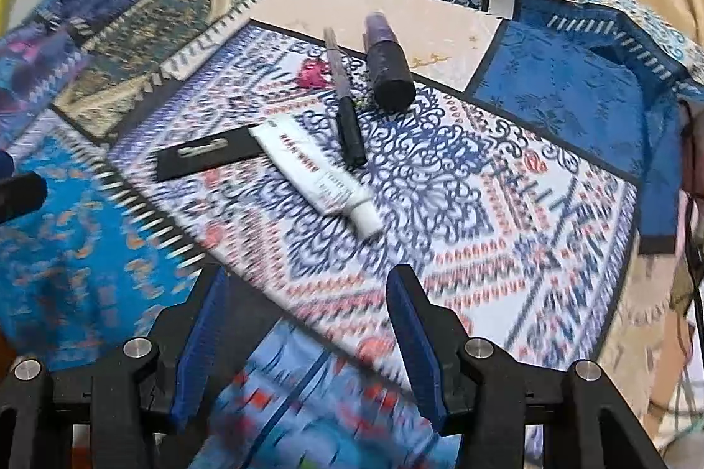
[request] In a NumPy image array indexed as img[row, col] with row 0 at the top, is the row index of the white tube larger than that of the bottle located at (389,73)?
[reply] yes
[request] A graduated filter darkens the photo progressively toward its top edge. Which of the bottle located at (389,73) or the white tube gets darkened more?
[reply] the bottle
